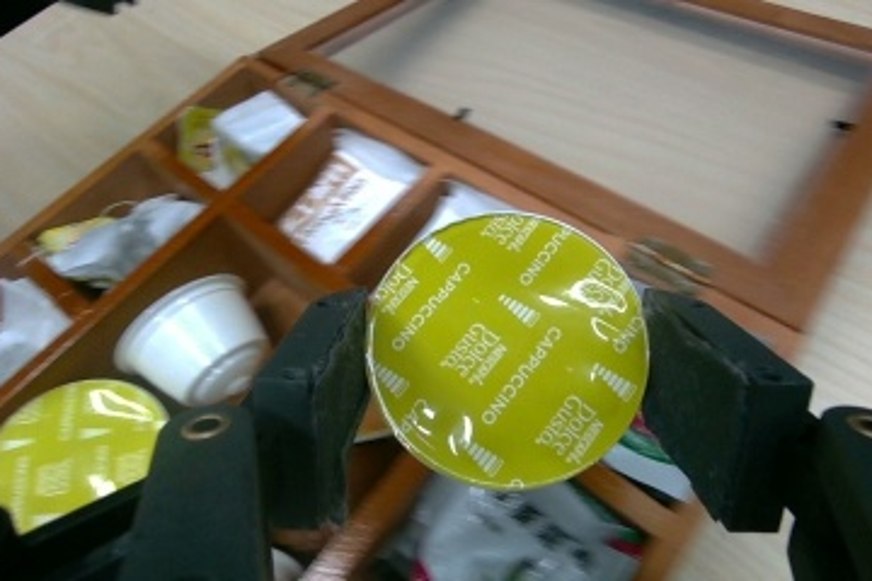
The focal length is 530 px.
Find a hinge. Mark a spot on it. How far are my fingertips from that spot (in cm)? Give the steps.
Where the fingertips would meet: at (498, 320), depth ≈ 11.2 cm
Hinge: at (660, 262), depth ≈ 16.4 cm
Forward = object depth - fingertip depth = 16.4 - 11.2 = 5.2 cm
Right of the fingertips ≈ 5.5 cm
Down from the fingertips ≈ -1.5 cm
Straight-line distance = √(forward² + right² + down²) = √(5.2² + 5.5² + (-1.5)²) = 7.7 cm
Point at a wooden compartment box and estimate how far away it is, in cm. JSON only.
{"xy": [761, 286], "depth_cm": 15.8}
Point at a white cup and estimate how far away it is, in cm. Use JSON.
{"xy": [192, 344], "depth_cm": 18.2}
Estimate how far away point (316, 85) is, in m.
0.232
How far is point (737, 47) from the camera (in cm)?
27.8
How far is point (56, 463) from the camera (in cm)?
17.2
